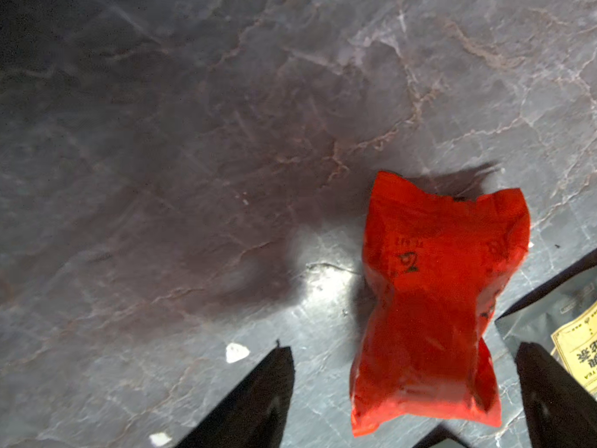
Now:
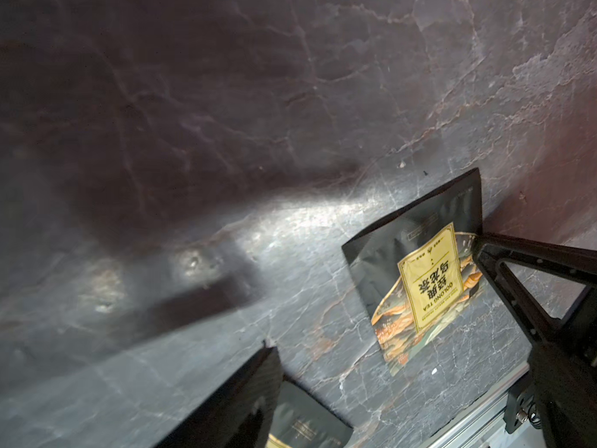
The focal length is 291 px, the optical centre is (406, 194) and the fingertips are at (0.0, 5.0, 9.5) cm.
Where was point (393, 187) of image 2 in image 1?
[524, 266]
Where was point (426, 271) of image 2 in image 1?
[585, 341]
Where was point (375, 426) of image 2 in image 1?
out of view
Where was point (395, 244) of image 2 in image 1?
[547, 318]
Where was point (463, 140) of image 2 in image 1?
out of view
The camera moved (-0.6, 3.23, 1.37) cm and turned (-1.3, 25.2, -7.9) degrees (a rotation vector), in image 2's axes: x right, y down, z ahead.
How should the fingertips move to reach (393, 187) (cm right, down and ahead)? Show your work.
In image 1: (524, 266)
Lens distortion: small
Corrected for the turn = (524, 266) rotated by (1.3, -25.2, 7.9) degrees = (381, 260)
Parallax in y = 260 - 187 = 73 px
Pixels from centre = 260 - 194 = 66 px
Depth = (focal length * move down - pixels from centre * move ahead) / parallax = (291 * 3.23 - 66 * 1.37) / 73 = (939.93 - 90.42) / 73 = 849.51 / 73 = 11.6 cm
Right of the camera = (x - centre x) * depth / focal length = (393 - 406) * 11.6 / 291 = -0.5 cm
Down from the camera = (y - centre y) * depth / focal length = (187 - 194) * 11.6 / 291 = -0.3 cm
From the fingertips = (right, down, depth) - fingertips = (-0.5, -0.3, 11.6) - (0.0, 5.0, 9.5) = (-0.5, -5.3, 2.1) cm
Between the fingers? no
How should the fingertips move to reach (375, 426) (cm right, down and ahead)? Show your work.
In image 1: out of view, so can't triangulate
Estimated depth ≈ 18.4 cm
Right of the camera ≈ -2.0 cm
Down from the camera ≈ 13.7 cm
From the fingertips = (right, down, depth) - fingertips = (-2.0, 13.7, 18.4) - (0.0, 5.0, 9.5) = (-2.0, 8.7, 8.9) cm
Between the fingers? no
